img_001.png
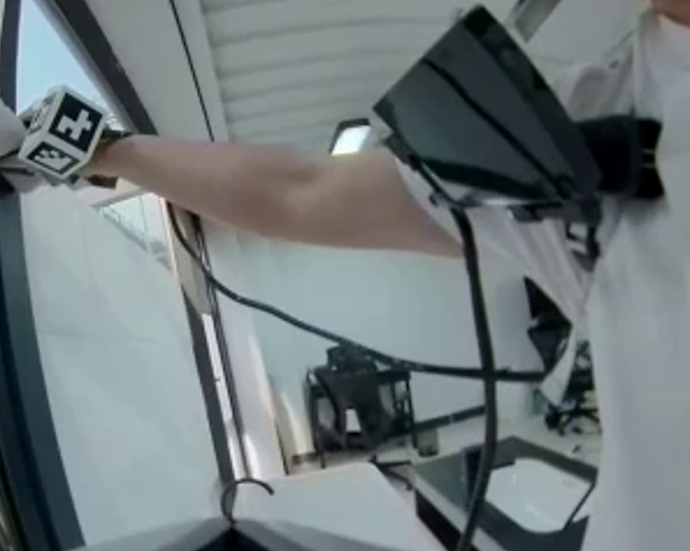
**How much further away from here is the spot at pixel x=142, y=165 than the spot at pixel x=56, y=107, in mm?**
78

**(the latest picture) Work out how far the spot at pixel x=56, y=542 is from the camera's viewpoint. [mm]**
214

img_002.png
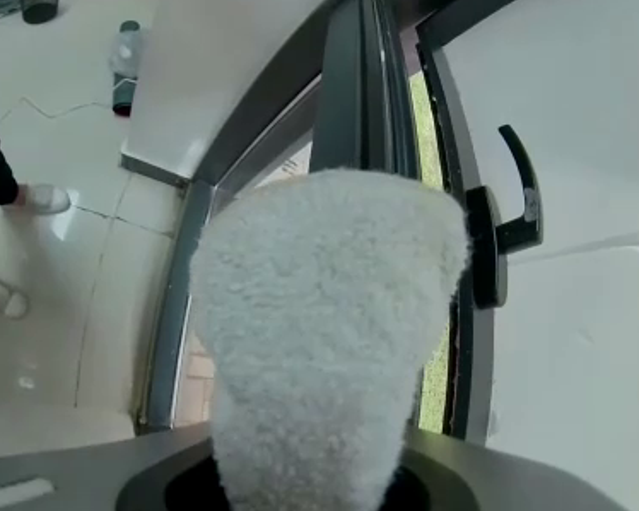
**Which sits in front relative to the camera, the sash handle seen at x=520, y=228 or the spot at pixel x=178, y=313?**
sash handle seen at x=520, y=228

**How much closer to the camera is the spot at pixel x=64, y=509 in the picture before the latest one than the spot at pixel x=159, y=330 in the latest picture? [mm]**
459

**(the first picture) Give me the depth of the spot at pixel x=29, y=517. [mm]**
201

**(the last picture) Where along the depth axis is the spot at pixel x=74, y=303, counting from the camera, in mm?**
629

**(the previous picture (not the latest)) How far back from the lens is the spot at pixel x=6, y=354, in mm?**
245

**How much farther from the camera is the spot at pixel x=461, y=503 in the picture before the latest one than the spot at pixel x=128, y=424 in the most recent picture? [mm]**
212

